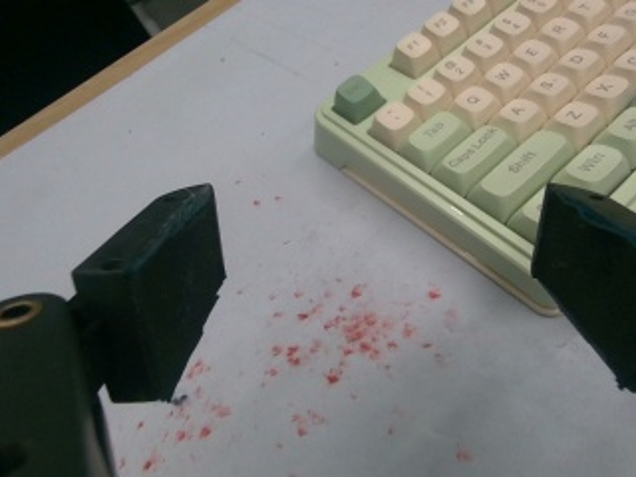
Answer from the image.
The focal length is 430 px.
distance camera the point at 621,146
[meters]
0.144m
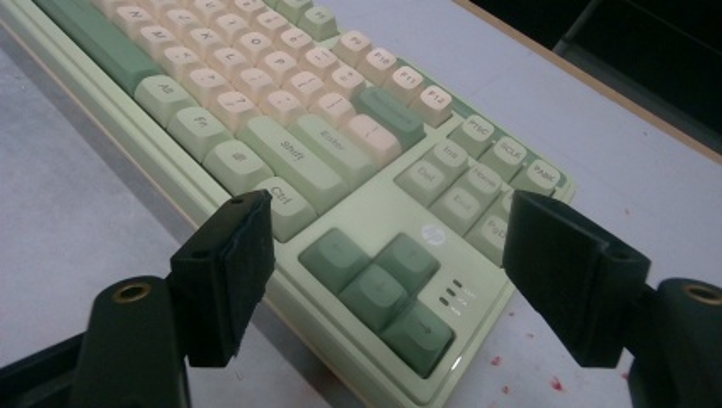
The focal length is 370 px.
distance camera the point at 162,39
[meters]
0.170m
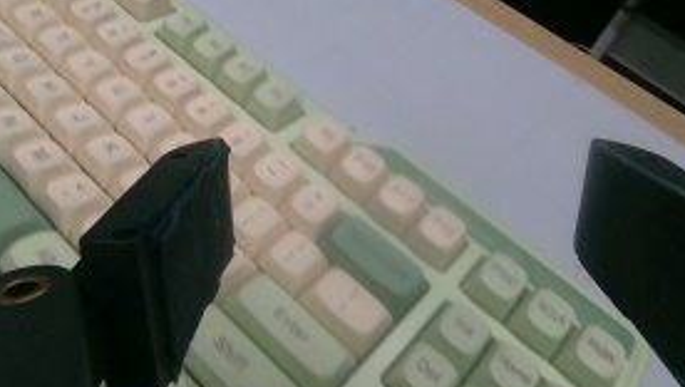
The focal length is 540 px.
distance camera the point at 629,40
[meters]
1.494m
